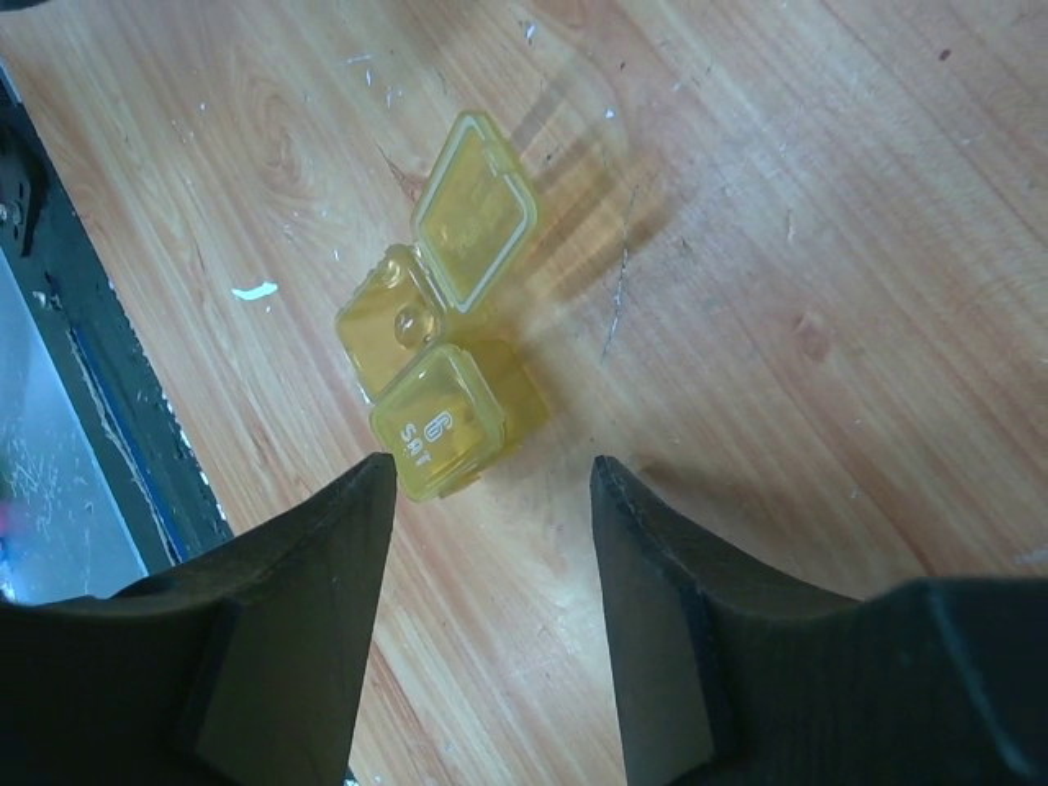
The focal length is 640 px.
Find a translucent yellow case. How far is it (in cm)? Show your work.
Location: (449, 416)
Edges: (434, 166), (442, 495)
Span in pixels = sqrt((442 - 434)**2 + (495 - 166)**2) = 329 px
Physical span ~ 8.0 cm
Distance = focal length * physical span / span in pixels = 640 * 8.0 / 329 = 15.6 cm
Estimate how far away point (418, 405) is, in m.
0.158
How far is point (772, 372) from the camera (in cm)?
12.7
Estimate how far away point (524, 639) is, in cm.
18.7
